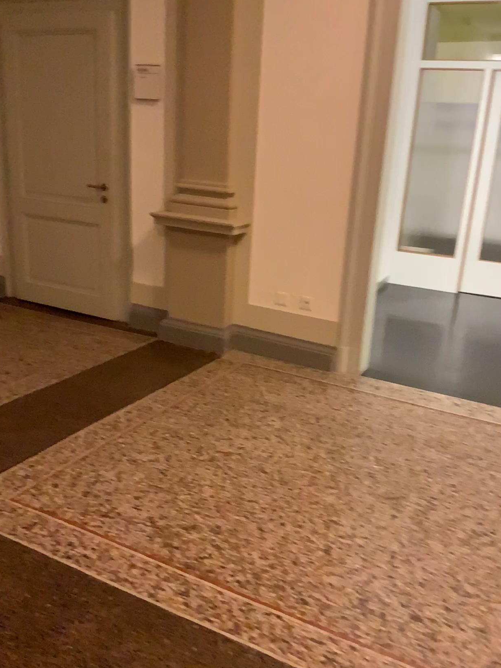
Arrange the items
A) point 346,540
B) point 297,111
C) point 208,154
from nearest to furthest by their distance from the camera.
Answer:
point 346,540
point 297,111
point 208,154

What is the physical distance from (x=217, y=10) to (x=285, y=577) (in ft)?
10.8

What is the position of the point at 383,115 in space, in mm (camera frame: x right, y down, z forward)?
(761, -1256, 3737)

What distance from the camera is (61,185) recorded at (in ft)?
15.9

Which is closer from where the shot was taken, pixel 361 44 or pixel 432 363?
pixel 361 44

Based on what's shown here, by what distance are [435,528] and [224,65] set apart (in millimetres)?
2974

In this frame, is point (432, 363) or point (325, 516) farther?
point (432, 363)

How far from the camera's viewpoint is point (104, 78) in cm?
448

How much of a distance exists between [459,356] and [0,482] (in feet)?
10.1

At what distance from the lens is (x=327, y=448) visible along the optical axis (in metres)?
3.15

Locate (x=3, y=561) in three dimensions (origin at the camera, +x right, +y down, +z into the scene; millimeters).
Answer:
(-831, 768, 2200)

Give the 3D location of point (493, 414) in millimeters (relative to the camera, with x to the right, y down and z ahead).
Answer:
(1364, 455, 3646)

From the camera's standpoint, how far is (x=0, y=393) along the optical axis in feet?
11.6

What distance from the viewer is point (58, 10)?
4.48 meters

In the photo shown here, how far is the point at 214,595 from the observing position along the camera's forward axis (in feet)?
6.90

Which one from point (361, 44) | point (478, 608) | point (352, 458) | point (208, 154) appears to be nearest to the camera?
point (478, 608)

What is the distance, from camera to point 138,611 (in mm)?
2021

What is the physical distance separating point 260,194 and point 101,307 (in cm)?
156

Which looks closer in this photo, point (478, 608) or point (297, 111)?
point (478, 608)

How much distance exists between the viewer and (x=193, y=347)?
4433mm

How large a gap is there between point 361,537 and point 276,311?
208cm

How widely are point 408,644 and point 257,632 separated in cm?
45

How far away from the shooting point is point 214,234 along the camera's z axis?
13.9ft
